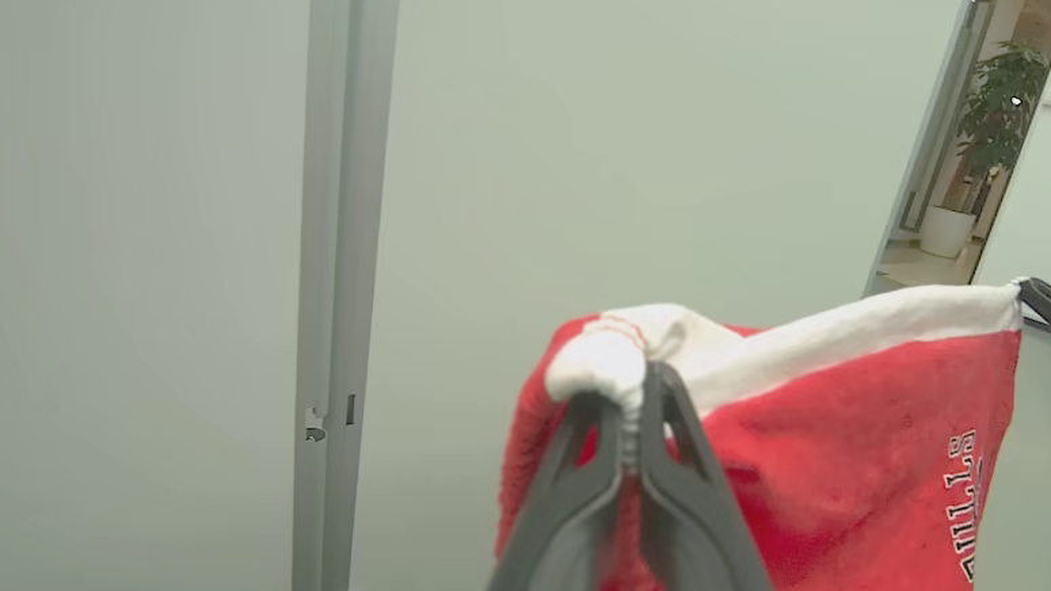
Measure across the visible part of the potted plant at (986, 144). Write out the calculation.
Physical size ≈ 131.6 cm
Endpoints: (949, 256), (1021, 40)
Size in pixels = √((1021 − 949)² + (256 − 40)²) = 228 px
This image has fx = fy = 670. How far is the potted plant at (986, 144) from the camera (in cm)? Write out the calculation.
Distance = focal length × physical size / size in pixels = 670 × 131.6 / 228 = 386.7 cm
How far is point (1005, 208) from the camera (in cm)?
349.3
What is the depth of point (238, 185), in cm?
51.8
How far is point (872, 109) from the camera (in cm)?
106.7
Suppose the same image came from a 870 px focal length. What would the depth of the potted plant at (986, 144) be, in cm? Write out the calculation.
Distance = focal length × physical size / size in pixels = 870 × 131.6 / 228 = 502.2 cm
